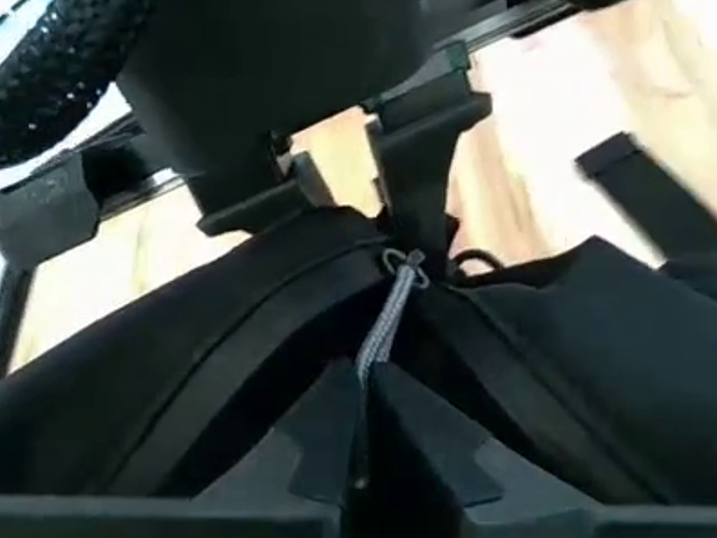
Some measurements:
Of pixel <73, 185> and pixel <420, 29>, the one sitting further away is pixel <73, 185>.
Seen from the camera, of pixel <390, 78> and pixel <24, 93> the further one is pixel <390, 78>.
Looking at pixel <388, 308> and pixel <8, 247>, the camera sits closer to pixel <388, 308>.
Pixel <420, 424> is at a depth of 0.077 metres.
